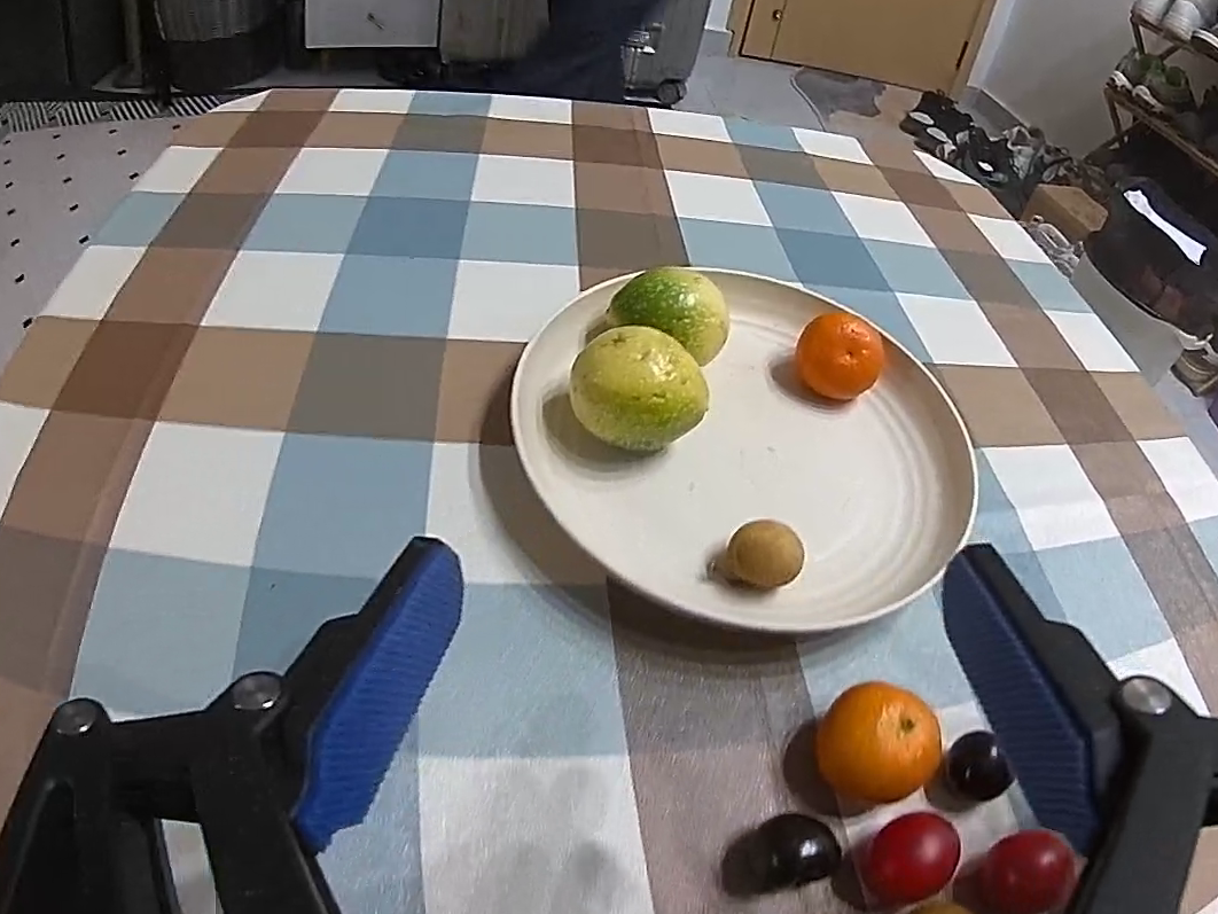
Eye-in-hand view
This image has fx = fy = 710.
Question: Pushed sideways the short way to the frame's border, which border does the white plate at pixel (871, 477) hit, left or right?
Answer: Right

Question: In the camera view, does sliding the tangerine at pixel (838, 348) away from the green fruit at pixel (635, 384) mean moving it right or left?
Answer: Right

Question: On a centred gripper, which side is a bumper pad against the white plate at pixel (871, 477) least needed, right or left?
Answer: Left

